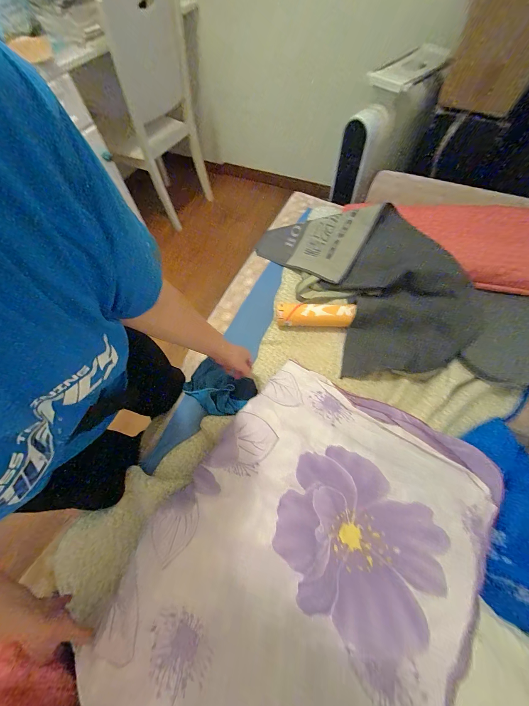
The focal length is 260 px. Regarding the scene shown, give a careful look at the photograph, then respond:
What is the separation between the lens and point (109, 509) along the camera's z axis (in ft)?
2.001

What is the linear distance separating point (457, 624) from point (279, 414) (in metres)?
0.440

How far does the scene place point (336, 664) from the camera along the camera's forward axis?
15.86 inches

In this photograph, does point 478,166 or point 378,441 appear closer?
point 378,441

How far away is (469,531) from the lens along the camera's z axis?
48.5cm

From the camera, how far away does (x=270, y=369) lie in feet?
2.545

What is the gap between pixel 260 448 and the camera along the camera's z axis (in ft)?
1.925

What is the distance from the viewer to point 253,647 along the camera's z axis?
1.420ft

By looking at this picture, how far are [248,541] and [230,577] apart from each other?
0.063 meters

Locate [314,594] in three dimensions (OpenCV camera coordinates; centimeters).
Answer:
(8.8, 42.1, 45.7)

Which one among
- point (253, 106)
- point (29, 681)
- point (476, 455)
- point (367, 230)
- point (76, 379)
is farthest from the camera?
point (253, 106)

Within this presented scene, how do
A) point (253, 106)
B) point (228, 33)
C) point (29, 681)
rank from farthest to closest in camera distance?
point (253, 106) → point (228, 33) → point (29, 681)

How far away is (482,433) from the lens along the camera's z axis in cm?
65.6

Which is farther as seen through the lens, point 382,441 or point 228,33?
point 228,33

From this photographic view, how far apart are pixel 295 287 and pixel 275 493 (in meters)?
0.645

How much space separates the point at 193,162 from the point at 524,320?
69.32 inches

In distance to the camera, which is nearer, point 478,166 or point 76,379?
point 76,379

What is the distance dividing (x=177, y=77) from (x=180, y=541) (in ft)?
5.944

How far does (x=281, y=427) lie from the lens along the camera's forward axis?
1.994ft

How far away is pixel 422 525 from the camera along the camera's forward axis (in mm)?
486

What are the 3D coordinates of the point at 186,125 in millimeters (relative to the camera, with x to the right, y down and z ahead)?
(-427, -1239, 1431)

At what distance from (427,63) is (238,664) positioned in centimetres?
186.6

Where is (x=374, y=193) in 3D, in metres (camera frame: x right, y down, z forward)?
(0.475, -0.689, 1.134)
